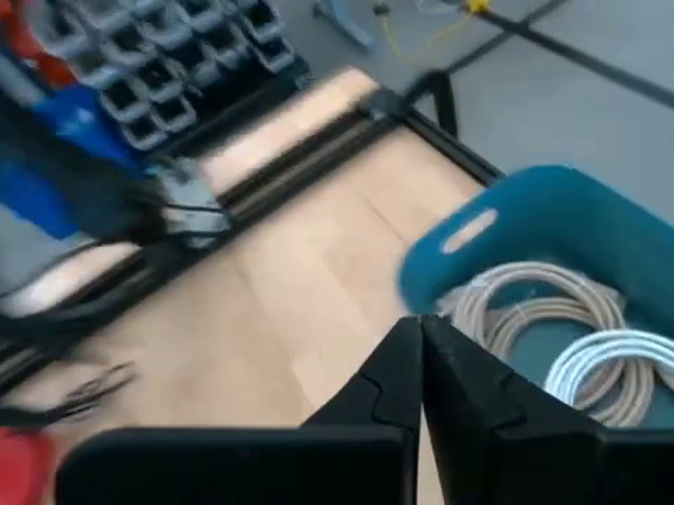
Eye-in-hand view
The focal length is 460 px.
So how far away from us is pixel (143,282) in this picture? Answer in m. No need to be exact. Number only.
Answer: 0.61
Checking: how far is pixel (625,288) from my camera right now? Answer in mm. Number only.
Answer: 391
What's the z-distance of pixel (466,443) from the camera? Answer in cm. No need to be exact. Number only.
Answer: 7
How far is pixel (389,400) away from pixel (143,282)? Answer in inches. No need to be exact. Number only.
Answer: 24
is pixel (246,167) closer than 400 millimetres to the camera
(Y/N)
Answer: N
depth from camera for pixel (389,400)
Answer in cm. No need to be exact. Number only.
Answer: 6
